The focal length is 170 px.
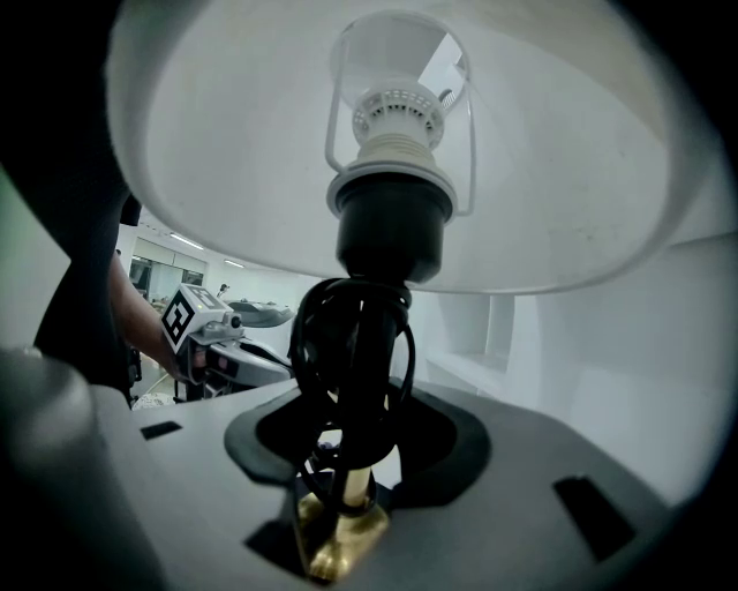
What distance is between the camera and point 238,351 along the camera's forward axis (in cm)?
17.2

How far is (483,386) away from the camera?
24.9cm

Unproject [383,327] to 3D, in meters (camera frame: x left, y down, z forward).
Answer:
(-0.007, 0.015, 0.077)

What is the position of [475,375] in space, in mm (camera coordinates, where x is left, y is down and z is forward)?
(-207, 158, 288)

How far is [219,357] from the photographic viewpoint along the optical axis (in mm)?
153

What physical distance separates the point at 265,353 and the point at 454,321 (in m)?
0.47

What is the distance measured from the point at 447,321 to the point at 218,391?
0.52 metres

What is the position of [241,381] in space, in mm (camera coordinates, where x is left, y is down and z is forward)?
(140, 96, 156)

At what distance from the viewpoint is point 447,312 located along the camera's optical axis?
46.6cm

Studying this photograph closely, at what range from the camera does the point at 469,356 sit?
0.45m

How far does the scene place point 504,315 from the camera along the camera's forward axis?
0.45 meters

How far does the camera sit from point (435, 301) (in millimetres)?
463

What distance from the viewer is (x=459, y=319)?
0.47 meters

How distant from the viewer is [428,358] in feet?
1.45

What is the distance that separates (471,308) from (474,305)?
0.057ft
